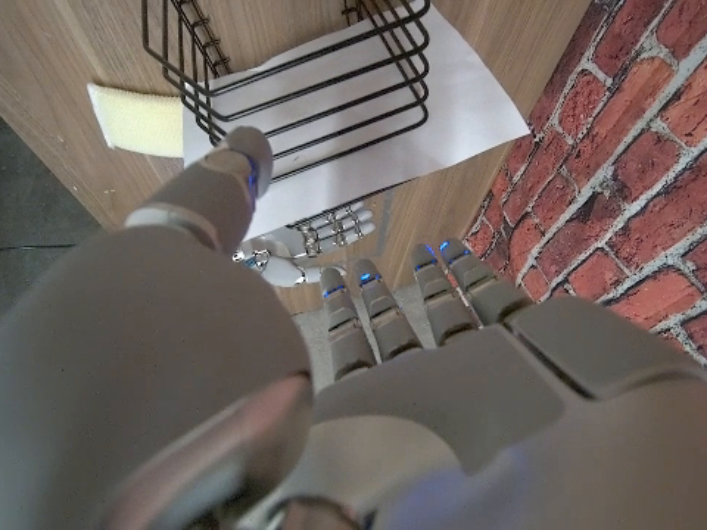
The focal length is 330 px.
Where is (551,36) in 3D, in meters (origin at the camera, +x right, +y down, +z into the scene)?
(0.290, -0.307, 0.461)

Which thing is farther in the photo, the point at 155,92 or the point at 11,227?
the point at 11,227

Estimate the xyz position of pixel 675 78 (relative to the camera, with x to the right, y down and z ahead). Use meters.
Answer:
(0.377, -0.201, 0.354)

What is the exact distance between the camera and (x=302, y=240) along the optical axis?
54.2 centimetres

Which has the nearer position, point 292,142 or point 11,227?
point 292,142

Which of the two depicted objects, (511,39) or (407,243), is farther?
(407,243)

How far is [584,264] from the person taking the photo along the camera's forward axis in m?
0.516

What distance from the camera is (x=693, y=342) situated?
1.270ft

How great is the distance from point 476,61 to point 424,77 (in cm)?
4.9

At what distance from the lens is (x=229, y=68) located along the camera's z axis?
39.8 cm

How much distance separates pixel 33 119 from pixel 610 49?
706 millimetres

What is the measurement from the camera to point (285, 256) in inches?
20.63

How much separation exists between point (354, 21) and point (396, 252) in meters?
0.524

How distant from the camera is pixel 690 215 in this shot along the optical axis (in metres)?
0.364

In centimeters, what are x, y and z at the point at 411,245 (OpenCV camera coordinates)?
(15.2, -4.6, 83.4)

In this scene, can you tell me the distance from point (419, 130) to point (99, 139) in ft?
1.289

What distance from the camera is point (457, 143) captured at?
0.257 m

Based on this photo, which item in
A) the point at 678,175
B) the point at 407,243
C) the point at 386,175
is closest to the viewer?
the point at 386,175

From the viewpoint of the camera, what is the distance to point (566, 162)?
522 mm

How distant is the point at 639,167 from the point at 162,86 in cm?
60.0

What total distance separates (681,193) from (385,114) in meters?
0.393

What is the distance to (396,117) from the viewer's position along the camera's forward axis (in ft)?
0.890

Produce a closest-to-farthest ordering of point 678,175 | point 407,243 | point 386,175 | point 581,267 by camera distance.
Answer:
point 386,175 < point 678,175 < point 581,267 < point 407,243
